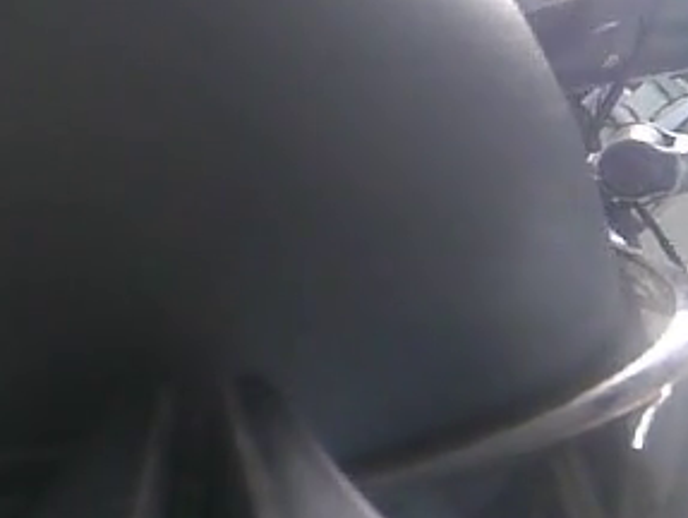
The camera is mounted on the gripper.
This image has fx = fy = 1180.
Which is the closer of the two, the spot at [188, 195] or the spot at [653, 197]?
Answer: That's the spot at [188, 195].
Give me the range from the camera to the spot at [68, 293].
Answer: 0.134 m from the camera.
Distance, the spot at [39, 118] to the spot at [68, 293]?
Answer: Around 0.021 m.
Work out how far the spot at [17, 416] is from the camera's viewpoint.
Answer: The depth is 0.131 m.
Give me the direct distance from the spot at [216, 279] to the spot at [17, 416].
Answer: It's about 0.028 m.
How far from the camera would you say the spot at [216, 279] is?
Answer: It's about 0.141 m away.
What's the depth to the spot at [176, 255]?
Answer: Looks like 0.139 m.
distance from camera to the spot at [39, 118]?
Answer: I'd estimate 0.134 m.
